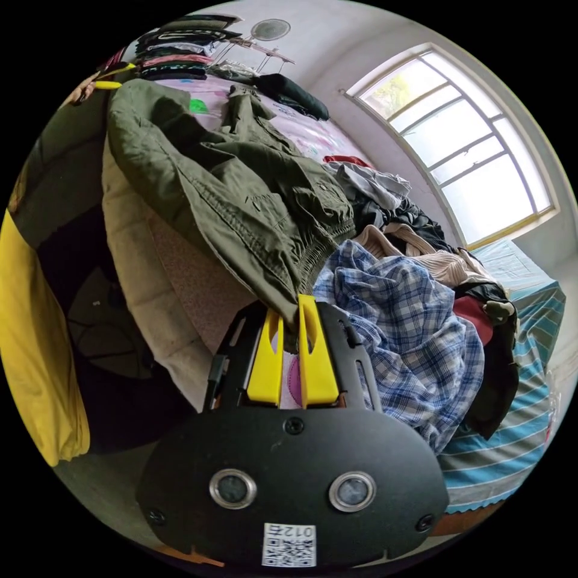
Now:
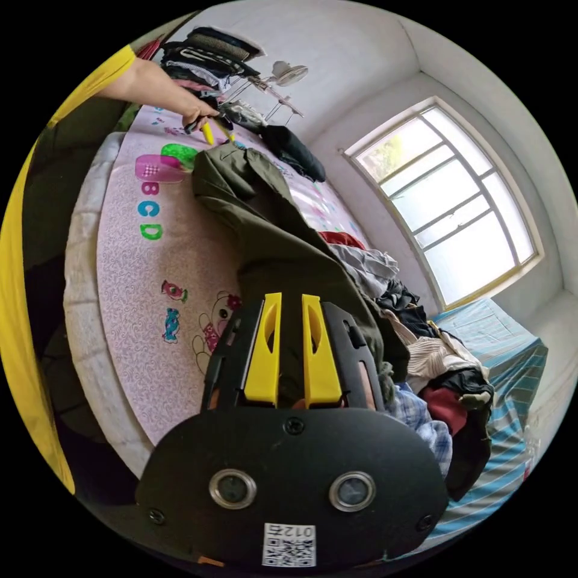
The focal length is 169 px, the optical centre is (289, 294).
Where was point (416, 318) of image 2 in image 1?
[434, 236]
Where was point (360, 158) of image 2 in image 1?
[364, 97]
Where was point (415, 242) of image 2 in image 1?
[432, 178]
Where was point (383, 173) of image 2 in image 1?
[391, 111]
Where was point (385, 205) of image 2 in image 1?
[397, 141]
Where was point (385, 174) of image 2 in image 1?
[393, 111]
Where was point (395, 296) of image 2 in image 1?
[411, 215]
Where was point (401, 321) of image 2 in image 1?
[419, 235]
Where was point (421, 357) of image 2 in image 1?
[441, 265]
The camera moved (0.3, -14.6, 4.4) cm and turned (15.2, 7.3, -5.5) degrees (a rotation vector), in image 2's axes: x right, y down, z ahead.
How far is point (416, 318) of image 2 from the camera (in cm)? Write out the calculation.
Same point in image 1: (434, 236)
Lens distortion: too large to triangulate
Depth ≈ 64.7 cm
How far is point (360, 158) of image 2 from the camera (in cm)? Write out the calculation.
Same point in image 1: (364, 97)
Lens distortion: too large to triangulate
Depth ≈ 183.5 cm
